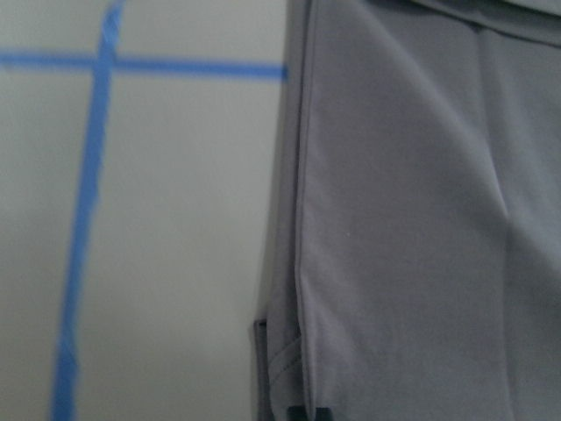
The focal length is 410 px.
[INFO] camera depth of the spot at pixel [559, 79] (mm): 252
[INFO] the spot at pixel [56, 234] depth value (mm): 195
[INFO] the spot at pixel [84, 196] depth (from camera) (mm): 201
[INFO] camera depth of the spot at pixel [284, 187] (mm): 213
[INFO] camera depth of the spot at pixel [308, 146] (mm): 221
[INFO] camera-to-spot at pixel [508, 394] distance (mm): 201
[INFO] measured depth of the spot at pixel [276, 158] (mm): 217
